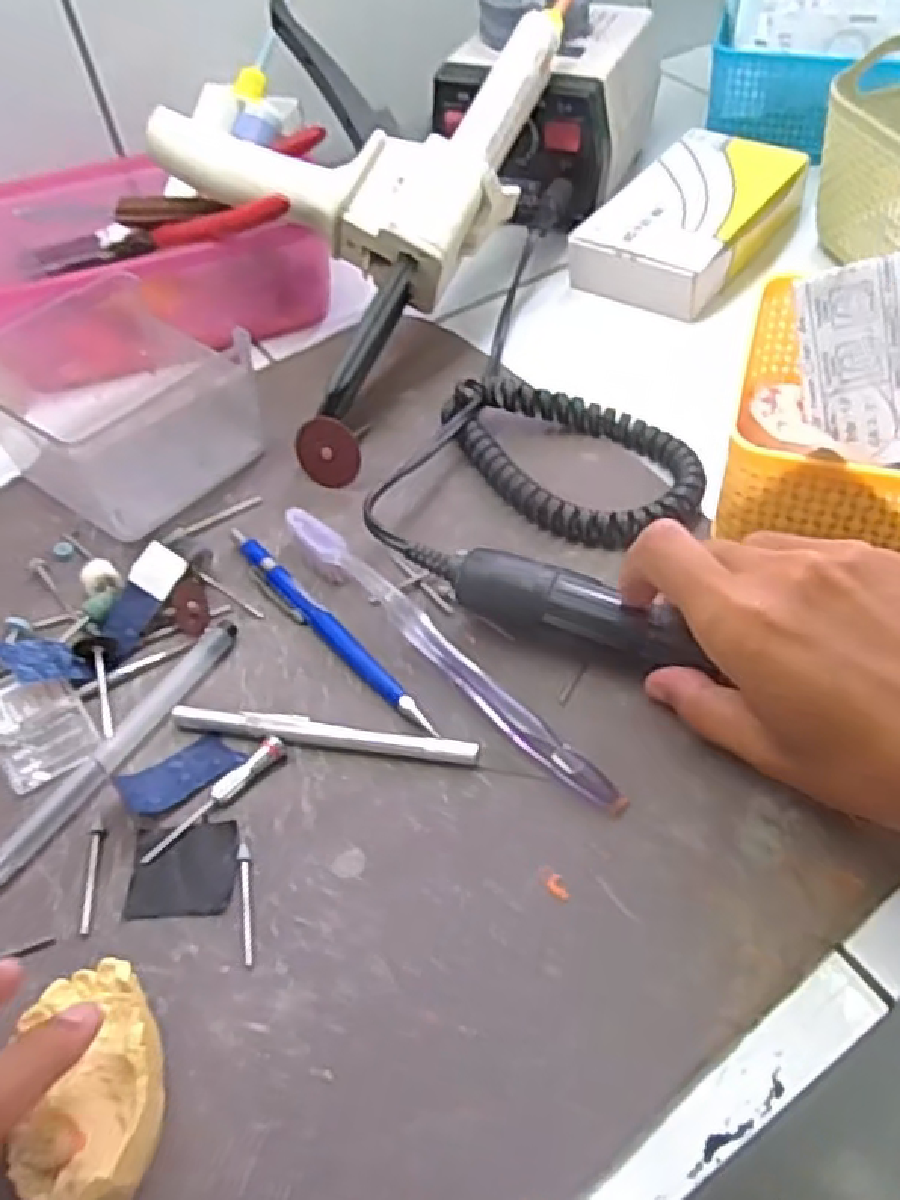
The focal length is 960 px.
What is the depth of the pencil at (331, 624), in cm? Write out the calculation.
Opposite edges: (232, 532), (436, 736)
True size parallel to the image plane ≈ 11.5 cm
Size in pixels = √((436 - 232)² + (736 - 532)²) = 288 px
Depth = focal length × true size / size in pixels = 960 × 11.5 / 288 = 38.3 cm
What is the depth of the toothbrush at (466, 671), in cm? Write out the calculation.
Opposite edges: (286, 513), (618, 812)
True size parallel to the image plane ≈ 17.2 cm
Size in pixels = √((618 - 286)² + (812 - 513)²) = 447 px
Depth = focal length × true size / size in pixels = 960 × 17.2 / 447 = 36.9 cm
